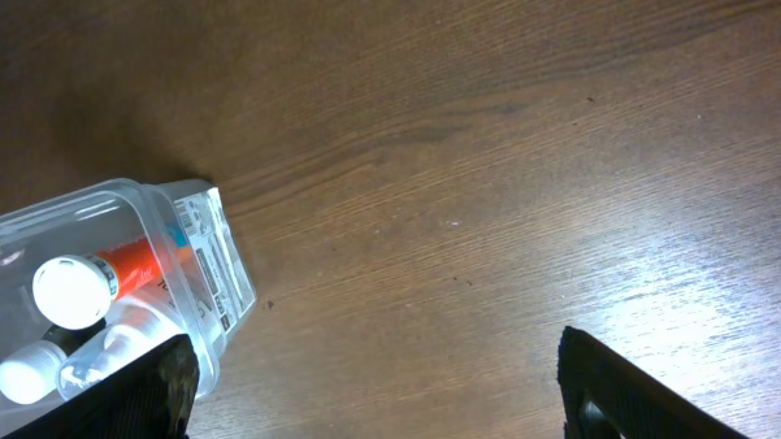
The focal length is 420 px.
vertical distance from gripper axis to the bottle at (x=29, y=368) (tool frame)? Roughly is fine.
Answer:
109 mm down
How far left/right must the TCP travel to sit in line with the container at (x=81, y=224)? Roughly is fine.
Answer:
230 mm to the left
how much further does the gripper need to advance to be level with the bottle at (x=29, y=368)
Roughly is fine.
Answer:
~100 mm
would 600 mm of forward travel leave the gripper short of the container at (x=81, y=224)
Answer:
no
The bottle at (x=29, y=368) is on the left or the right of the end effector?
Answer:
left
